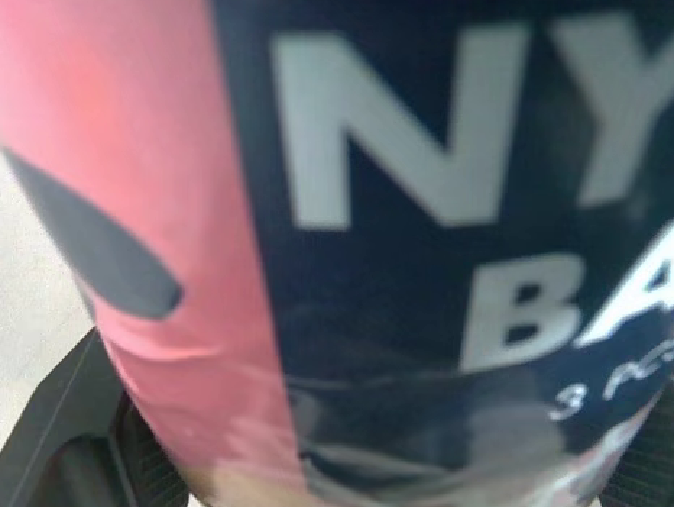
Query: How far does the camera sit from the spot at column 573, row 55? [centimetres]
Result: 4 centimetres.
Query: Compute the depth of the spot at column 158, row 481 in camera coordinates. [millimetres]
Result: Maybe 66 millimetres.
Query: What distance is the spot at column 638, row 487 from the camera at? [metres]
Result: Roughly 0.07 metres from the viewpoint.
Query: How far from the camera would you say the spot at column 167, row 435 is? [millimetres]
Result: The spot at column 167, row 435 sits about 61 millimetres away.
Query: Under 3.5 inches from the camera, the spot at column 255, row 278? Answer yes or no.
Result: Yes
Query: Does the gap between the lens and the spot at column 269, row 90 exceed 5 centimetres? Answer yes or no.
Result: No
